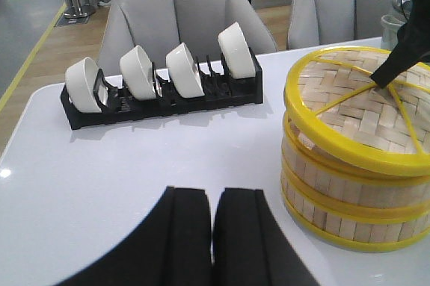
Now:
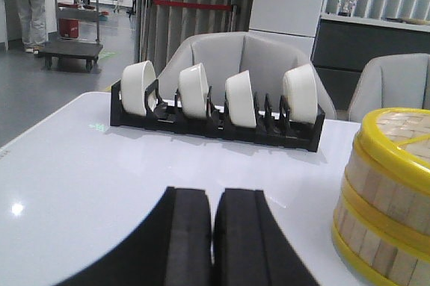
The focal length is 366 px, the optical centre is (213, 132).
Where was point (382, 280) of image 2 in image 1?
[321, 232]
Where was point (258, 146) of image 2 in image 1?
[211, 112]
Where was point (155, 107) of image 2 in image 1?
[107, 98]
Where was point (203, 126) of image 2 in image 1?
[157, 106]
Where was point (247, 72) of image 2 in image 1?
[182, 45]
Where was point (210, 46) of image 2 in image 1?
[140, 3]
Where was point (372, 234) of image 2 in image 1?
[307, 202]
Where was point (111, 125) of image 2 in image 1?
[73, 129]
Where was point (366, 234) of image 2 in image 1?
[304, 202]
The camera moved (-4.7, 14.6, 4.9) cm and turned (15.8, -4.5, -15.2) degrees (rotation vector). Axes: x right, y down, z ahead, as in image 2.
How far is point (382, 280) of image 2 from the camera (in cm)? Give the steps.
Match in image 1: (321, 232)
Lens distortion: small
With the camera's turn undone = (321, 232) rotated by (-15.8, 4.5, 15.2) degrees = (320, 391)
Disparity in y = 391 - 280 = 111 px
Pixels from centre = 391 - 132 = 259 px
Depth = (focal length * move down - pixels from centre * move ahead) / disparity = (366 * 14.6 - 259 * 4.9) / 111 = (5343.6 - 1269.1) / 111 = 4074.5 / 111 = 36.7 cm
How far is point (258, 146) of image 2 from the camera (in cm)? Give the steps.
Match in image 1: (211, 112)
Lens distortion: small
With the camera's turn undone = (211, 112) rotated by (-15.8, 4.5, 15.2) degrees = (232, 217)
Disparity in y = 217 - 146 = 71 px
Pixels from centre = 217 - 132 = 85 px
Depth = (focal length * move down - pixels from centre * move ahead) / disparity = (366 * 14.6 - 85 * 4.9) / 71 = (5343.6 - 416.5) / 71 = 4927.1 / 71 = 69.4 cm
